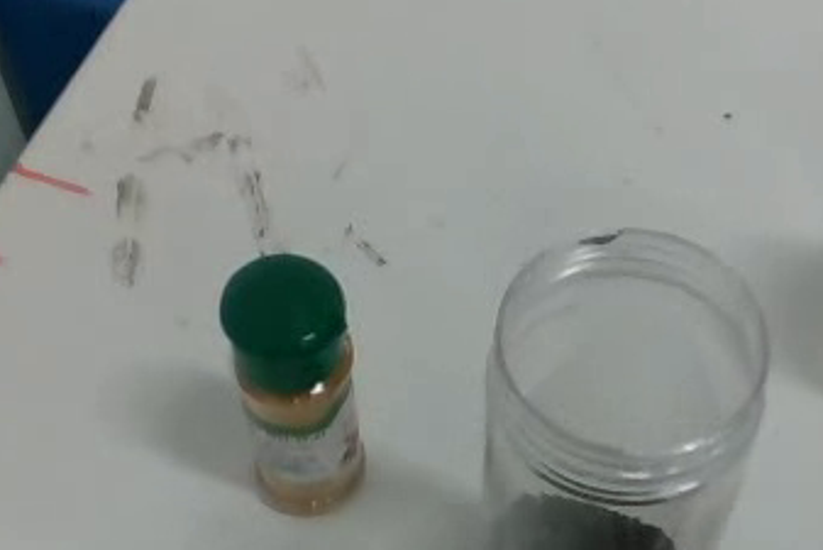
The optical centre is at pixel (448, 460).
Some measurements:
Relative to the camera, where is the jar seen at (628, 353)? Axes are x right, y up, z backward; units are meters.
(0.041, 0.025, -0.336)
